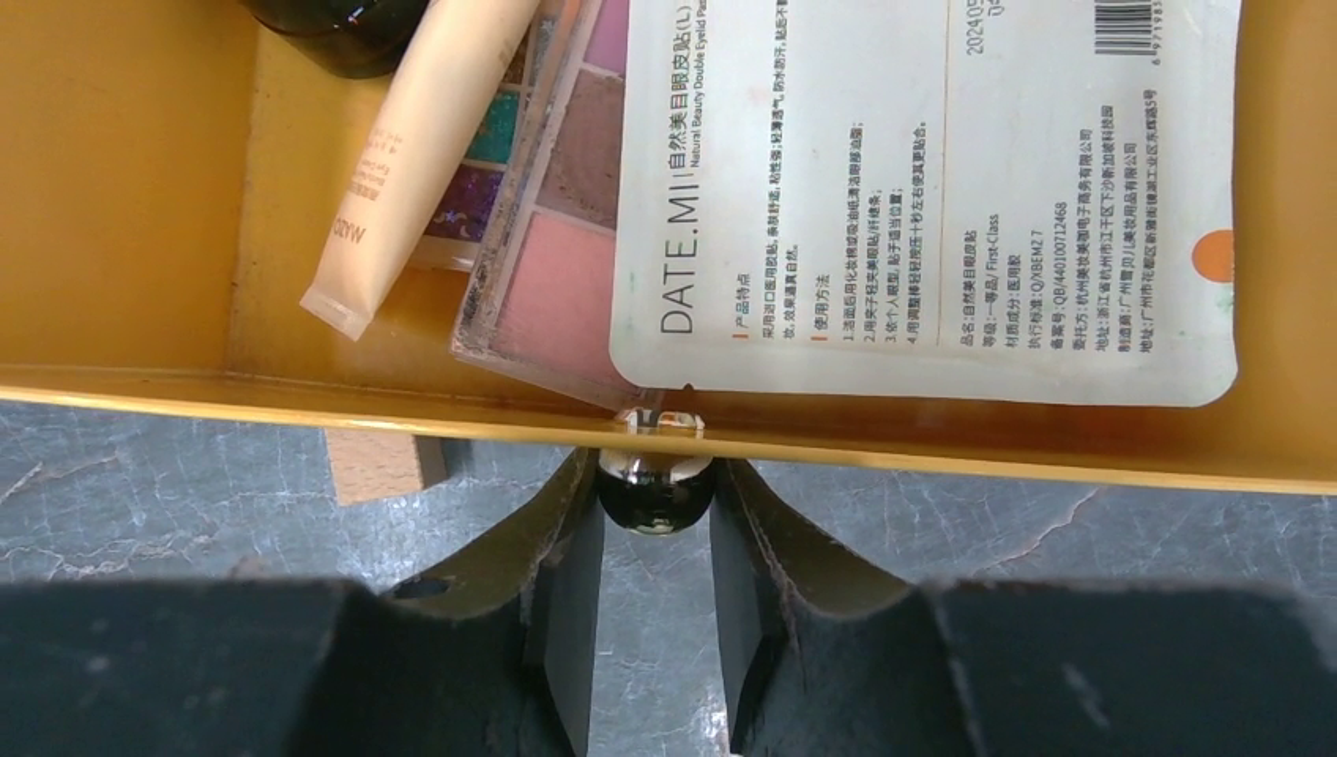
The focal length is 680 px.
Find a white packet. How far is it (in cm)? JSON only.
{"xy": [888, 153], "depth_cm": 13.1}
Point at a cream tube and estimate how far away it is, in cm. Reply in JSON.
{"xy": [470, 30], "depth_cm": 13.7}
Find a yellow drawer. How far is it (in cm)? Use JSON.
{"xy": [183, 133], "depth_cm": 13.6}
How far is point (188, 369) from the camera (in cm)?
14.1
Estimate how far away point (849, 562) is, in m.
0.083
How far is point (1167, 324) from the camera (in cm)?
12.3
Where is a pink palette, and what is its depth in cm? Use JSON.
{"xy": [536, 314], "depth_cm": 14.6}
